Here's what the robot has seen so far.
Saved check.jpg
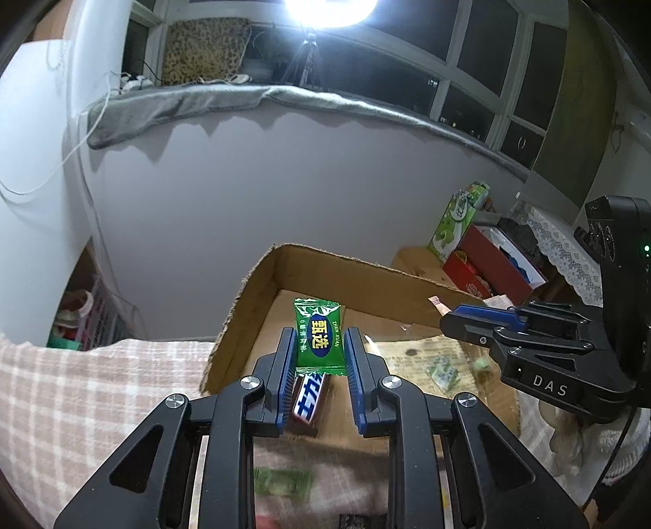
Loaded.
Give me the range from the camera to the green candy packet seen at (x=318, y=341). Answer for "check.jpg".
12.1 centimeters
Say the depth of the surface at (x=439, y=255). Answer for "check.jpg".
85.2 centimeters
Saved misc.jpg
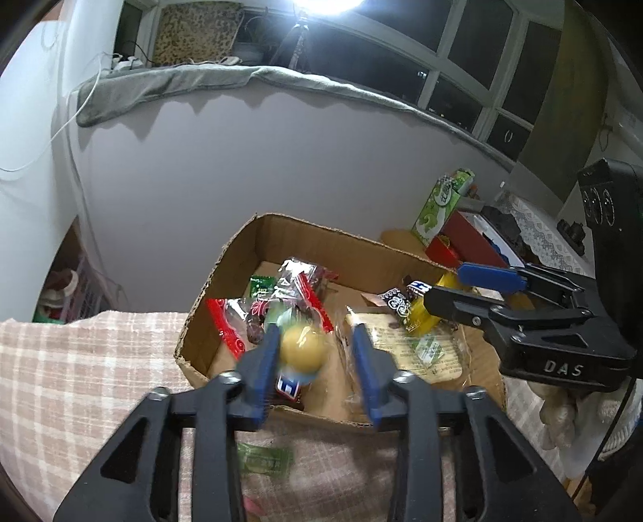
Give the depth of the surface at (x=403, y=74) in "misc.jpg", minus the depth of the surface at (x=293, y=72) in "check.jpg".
22.0 centimeters
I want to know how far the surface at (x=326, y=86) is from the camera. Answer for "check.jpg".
101.8 centimeters
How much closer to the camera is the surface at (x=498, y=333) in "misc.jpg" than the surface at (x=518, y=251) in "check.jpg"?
59.6 centimeters
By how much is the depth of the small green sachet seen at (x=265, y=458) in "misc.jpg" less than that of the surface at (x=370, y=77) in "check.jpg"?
89.2 centimeters
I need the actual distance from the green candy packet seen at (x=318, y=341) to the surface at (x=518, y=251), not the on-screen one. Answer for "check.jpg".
90.4 centimeters
